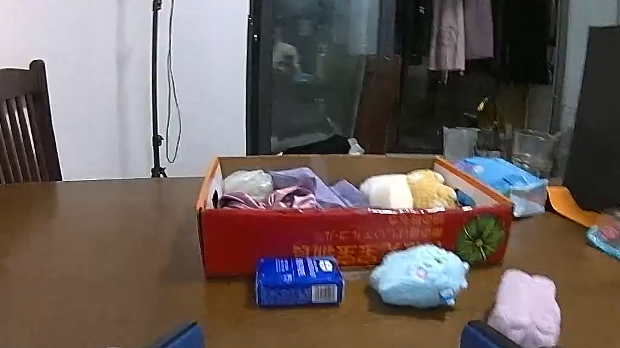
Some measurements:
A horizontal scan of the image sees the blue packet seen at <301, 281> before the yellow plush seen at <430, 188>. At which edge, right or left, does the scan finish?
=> Right.
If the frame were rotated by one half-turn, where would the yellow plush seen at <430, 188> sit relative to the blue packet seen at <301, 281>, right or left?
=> Left.
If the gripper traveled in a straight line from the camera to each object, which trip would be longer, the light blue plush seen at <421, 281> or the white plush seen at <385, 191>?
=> The white plush.
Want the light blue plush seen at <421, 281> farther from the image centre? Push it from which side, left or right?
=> Left.
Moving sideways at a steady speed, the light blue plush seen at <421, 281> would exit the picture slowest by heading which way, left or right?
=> Left.
